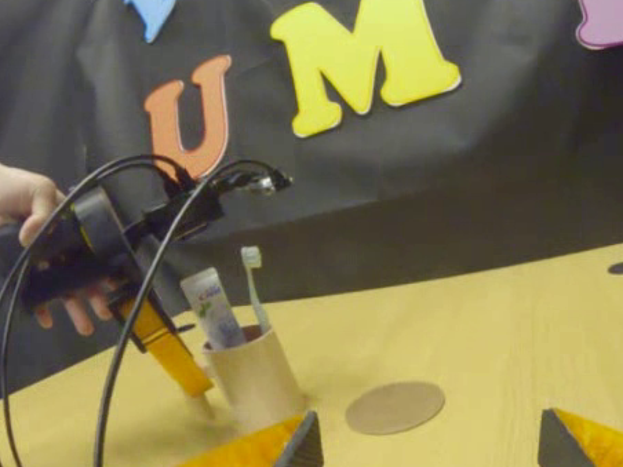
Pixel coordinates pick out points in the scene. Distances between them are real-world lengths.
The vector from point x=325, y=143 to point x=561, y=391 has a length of 65.5 centimeters.
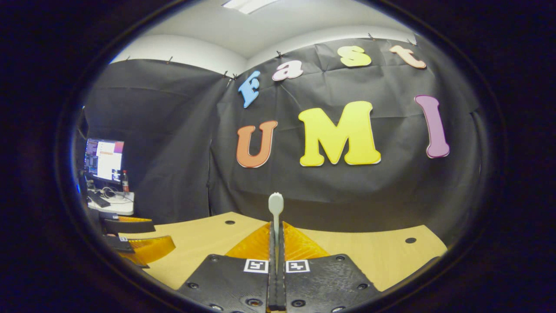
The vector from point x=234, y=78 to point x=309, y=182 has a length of 144.0 centimeters.
